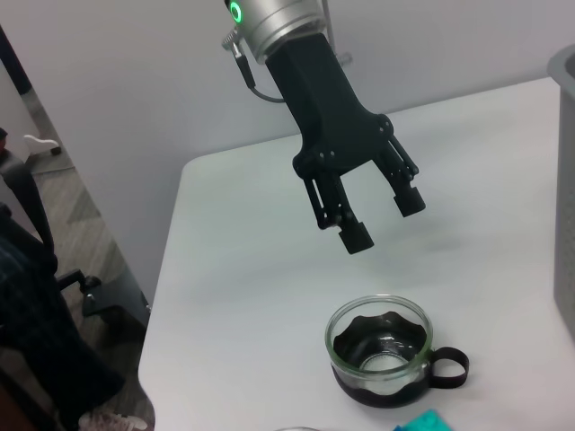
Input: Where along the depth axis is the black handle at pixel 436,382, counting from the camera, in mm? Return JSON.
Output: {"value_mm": 390}
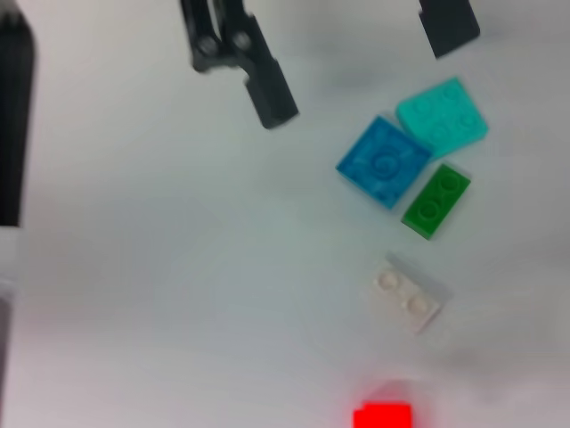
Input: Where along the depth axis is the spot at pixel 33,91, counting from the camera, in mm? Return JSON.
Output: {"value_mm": 287}
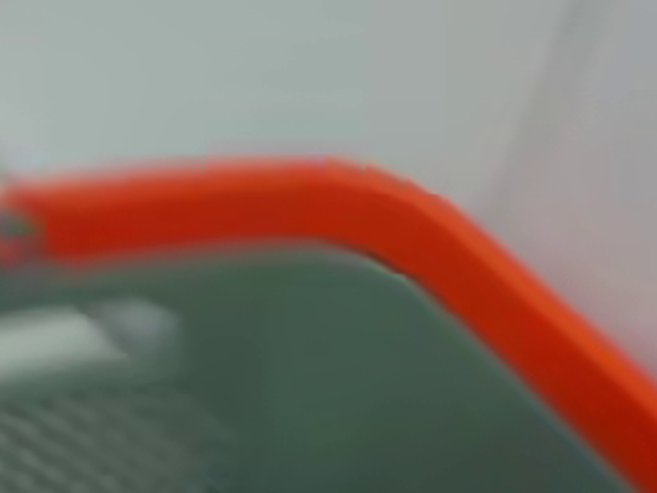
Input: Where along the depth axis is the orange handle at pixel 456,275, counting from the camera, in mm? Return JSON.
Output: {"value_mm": 423}
